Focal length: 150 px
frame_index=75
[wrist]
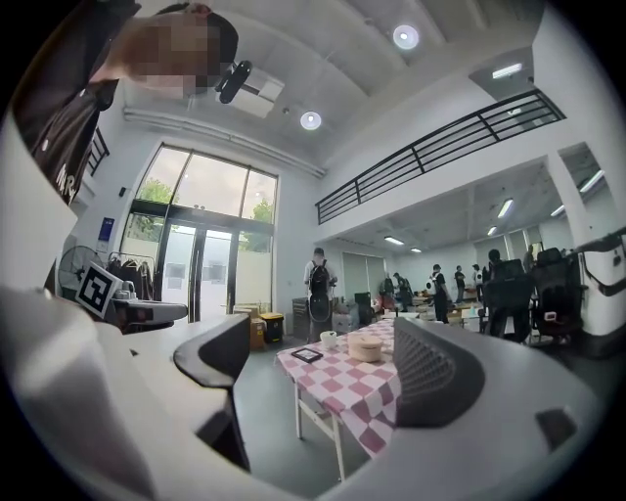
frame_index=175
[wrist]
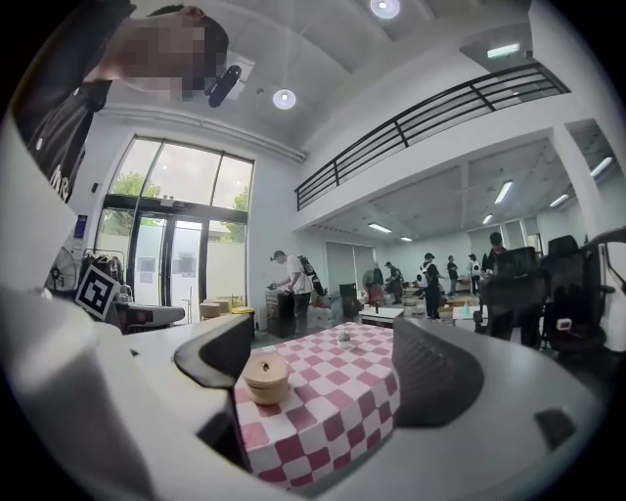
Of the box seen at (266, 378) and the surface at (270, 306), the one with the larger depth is the surface at (270, 306).
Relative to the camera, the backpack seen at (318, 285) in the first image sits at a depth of 2.5 metres.
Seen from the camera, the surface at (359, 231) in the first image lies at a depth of 4.2 metres.
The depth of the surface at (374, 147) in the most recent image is 2.3 metres.
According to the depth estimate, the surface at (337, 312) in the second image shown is 3.7 metres from the camera.
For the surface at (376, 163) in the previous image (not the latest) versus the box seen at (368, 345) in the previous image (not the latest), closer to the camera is the box seen at (368, 345) in the previous image (not the latest).
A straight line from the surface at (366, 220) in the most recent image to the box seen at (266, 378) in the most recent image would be 4.3 metres long.
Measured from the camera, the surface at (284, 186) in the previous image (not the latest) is 4.2 metres away.
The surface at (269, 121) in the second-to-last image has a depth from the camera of 3.5 metres.
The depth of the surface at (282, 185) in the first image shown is 4.1 metres.
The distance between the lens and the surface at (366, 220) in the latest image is 4.1 metres.
